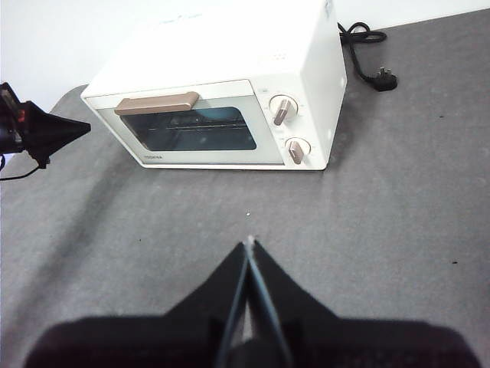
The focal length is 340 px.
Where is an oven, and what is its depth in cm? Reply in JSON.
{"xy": [230, 54], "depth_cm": 45.2}
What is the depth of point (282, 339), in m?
0.072
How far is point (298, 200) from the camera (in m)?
0.524
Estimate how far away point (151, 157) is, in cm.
63.4
